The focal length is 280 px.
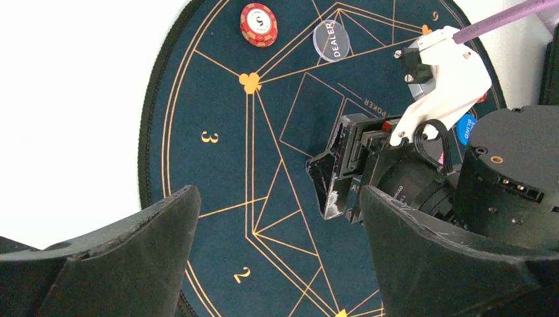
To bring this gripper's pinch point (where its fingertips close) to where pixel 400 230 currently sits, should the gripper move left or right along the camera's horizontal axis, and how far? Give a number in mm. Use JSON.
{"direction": "right", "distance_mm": 45}

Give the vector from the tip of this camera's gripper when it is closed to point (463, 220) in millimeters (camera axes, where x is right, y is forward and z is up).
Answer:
(114, 23, -20)

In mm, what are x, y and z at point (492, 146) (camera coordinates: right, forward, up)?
(121, 161, 7)

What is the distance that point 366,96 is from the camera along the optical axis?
0.366 meters

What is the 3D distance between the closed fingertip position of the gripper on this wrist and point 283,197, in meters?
0.164

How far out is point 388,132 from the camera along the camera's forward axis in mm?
215

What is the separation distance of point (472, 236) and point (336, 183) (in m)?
0.158

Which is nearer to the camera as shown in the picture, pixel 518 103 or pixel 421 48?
pixel 421 48

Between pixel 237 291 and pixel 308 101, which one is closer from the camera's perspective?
pixel 237 291

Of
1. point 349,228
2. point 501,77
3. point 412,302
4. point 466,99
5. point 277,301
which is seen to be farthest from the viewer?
point 501,77

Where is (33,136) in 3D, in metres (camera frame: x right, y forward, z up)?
(-0.199, 0.225, 0.018)

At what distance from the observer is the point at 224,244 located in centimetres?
28.3

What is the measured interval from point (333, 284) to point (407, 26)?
0.365 m

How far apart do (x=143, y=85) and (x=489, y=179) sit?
0.274m

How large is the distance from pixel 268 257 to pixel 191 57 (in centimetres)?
21.9

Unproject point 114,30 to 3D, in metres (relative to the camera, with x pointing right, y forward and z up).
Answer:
(-0.150, 0.252, 0.115)

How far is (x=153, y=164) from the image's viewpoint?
0.849 ft

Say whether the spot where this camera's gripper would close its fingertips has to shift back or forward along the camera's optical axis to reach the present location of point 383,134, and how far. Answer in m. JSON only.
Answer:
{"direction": "forward", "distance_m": 0.063}

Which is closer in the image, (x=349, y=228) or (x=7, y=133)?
(x=7, y=133)

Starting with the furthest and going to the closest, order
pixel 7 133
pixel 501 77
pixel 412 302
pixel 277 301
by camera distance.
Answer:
pixel 501 77 > pixel 277 301 > pixel 7 133 > pixel 412 302

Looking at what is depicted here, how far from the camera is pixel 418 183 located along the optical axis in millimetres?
207

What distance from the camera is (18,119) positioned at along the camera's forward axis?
0.725ft

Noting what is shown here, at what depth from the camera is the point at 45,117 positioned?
228 mm

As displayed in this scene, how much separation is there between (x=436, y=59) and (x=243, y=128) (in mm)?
183

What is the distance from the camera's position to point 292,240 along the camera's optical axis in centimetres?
31.4

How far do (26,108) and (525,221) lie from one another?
1.131 feet

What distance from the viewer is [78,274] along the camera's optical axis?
0.062 m
